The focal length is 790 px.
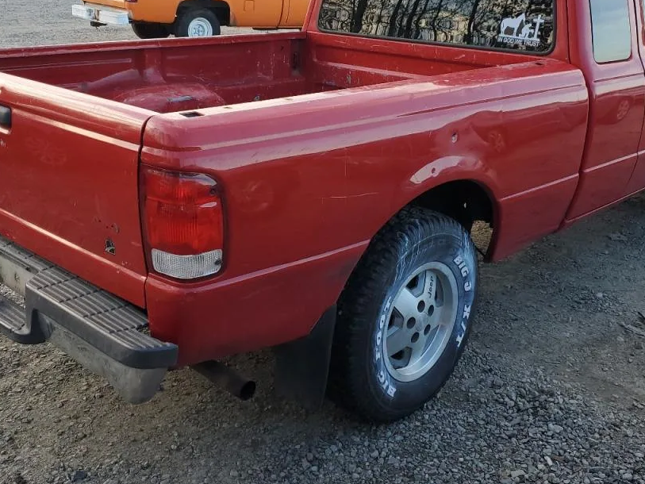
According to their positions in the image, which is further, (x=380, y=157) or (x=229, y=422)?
(x=229, y=422)

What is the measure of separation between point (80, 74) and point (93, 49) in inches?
6.2

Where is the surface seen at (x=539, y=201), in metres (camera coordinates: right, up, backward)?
(0.99, 0.19, -3.56)

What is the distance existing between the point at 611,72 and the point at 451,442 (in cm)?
191

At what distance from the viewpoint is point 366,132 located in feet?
8.56

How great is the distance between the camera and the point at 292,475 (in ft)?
9.65

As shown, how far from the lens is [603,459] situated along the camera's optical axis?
303cm

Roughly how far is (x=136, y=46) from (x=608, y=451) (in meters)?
2.92

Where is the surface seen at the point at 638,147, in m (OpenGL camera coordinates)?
(1.68, 0.50, -4.11)

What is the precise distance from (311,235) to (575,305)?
2.35m

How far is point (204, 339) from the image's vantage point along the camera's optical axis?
242 centimetres

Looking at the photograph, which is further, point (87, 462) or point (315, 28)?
point (315, 28)

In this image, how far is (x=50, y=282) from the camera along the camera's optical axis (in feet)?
8.82

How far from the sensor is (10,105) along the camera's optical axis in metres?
2.71

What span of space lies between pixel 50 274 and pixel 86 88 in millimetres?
1396

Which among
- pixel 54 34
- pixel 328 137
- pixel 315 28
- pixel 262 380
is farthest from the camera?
pixel 54 34

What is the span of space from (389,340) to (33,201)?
142 cm

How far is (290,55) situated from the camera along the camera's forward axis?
4.68 metres

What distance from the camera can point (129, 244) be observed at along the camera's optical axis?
2.41m

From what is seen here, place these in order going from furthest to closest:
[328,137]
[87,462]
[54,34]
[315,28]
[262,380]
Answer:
[54,34] → [315,28] → [262,380] → [87,462] → [328,137]

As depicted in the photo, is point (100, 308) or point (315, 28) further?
point (315, 28)

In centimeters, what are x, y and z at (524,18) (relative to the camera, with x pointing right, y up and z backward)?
(98, 108, -373)

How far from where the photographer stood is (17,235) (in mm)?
2899
